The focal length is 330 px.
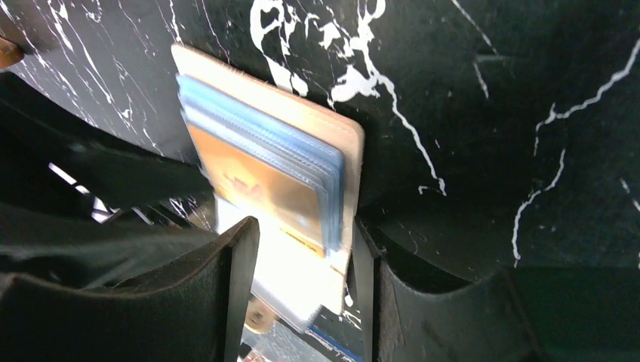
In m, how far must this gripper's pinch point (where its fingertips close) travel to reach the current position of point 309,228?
0.025

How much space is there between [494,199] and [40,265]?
19.2 cm

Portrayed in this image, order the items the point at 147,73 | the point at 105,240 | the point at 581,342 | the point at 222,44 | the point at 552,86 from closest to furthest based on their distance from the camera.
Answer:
the point at 581,342 < the point at 552,86 < the point at 222,44 < the point at 105,240 < the point at 147,73

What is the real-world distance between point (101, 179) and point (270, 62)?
0.142 m

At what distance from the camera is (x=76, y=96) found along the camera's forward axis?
318 millimetres

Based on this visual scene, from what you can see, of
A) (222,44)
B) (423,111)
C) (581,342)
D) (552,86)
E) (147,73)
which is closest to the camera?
(581,342)

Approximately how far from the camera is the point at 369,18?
3.48 inches

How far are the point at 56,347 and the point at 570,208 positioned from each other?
110 millimetres

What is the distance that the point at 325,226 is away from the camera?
162 millimetres

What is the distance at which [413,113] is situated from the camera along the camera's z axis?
0.323ft

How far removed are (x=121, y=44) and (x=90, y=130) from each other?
5.3 cm

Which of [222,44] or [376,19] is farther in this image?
[222,44]

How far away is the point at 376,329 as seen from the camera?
0.290 feet

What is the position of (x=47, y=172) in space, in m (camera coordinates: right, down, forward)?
(-0.153, -0.007, 0.181)

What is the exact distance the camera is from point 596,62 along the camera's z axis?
0.065m

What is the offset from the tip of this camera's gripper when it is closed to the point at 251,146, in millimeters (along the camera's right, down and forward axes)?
(-25, -36, 7)

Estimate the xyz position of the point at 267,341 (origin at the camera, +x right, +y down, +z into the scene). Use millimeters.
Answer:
(-89, 262, 544)

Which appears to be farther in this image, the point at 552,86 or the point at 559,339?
the point at 552,86

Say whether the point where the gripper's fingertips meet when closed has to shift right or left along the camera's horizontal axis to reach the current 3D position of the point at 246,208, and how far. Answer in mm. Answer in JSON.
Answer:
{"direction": "left", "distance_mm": 40}

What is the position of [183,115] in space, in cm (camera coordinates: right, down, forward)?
(-7.8, -3.9, 18.5)

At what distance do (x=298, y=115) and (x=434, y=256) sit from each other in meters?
0.079

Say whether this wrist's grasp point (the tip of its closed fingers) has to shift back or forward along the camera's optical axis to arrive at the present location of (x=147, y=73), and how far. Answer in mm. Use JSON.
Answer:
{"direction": "forward", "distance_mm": 41}

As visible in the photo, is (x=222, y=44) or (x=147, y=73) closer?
(x=222, y=44)

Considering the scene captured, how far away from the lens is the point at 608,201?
0.080m

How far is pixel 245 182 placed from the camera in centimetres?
18.6

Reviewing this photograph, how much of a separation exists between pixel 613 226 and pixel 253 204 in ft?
0.534

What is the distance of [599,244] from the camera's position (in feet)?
0.288
